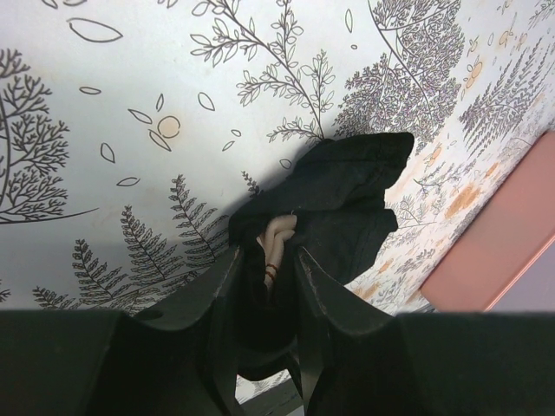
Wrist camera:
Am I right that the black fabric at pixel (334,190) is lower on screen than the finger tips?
no
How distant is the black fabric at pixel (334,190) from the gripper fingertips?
40 millimetres
